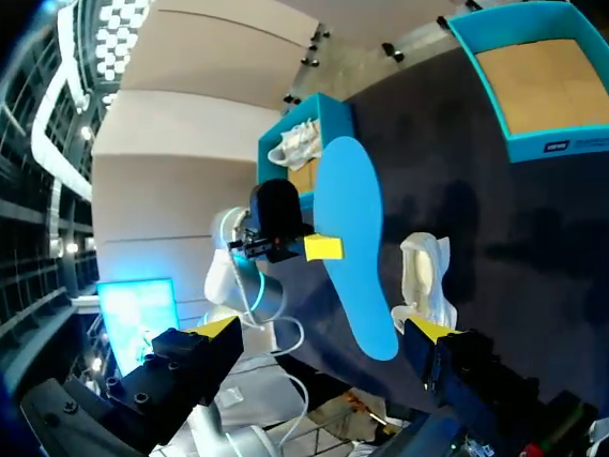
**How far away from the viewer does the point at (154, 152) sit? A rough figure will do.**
52 inches.

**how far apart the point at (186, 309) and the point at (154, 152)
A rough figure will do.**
55 inches.

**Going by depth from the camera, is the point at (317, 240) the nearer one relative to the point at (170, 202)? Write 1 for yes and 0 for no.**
1

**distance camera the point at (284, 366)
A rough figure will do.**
39 inches.

